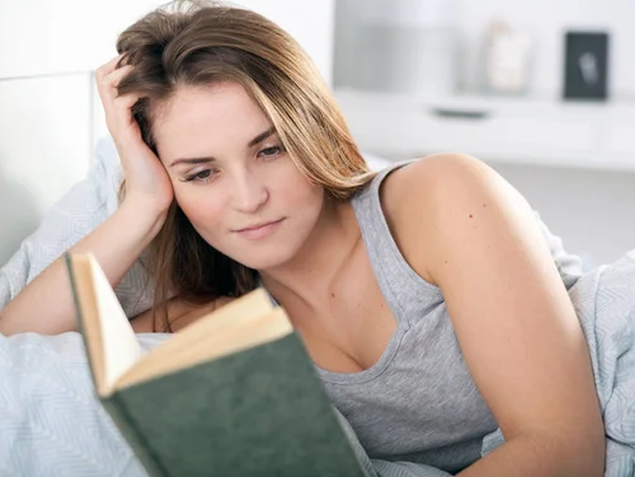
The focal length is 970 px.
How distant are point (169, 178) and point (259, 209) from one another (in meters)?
0.21

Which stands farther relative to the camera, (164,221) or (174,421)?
(164,221)

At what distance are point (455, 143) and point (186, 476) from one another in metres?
2.52

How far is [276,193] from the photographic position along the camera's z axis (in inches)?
49.3

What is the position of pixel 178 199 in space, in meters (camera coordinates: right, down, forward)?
(-0.19, -0.05, 1.35)

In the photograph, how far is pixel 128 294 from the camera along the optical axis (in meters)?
1.50

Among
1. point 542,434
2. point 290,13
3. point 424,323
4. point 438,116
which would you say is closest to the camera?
point 542,434

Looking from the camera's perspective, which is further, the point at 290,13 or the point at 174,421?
the point at 290,13

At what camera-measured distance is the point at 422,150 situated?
3.21 metres

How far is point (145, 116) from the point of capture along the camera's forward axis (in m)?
1.37

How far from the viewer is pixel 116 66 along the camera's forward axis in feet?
4.62

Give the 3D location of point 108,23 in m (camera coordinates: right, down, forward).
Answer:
(-0.38, -0.39, 1.76)

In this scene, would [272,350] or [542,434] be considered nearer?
[272,350]

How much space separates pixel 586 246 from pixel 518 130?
60 cm

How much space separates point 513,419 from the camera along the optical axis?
112 cm

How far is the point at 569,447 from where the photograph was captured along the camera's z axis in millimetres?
1086

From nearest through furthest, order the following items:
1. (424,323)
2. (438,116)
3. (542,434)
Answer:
1. (542,434)
2. (424,323)
3. (438,116)

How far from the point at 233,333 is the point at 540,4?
2936 millimetres

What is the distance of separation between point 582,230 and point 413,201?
2287 mm

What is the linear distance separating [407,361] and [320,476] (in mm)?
508

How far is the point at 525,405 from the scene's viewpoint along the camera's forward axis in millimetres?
1105

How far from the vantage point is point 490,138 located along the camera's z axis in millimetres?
3154

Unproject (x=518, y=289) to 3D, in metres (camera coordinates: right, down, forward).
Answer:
(0.24, 0.06, 1.14)
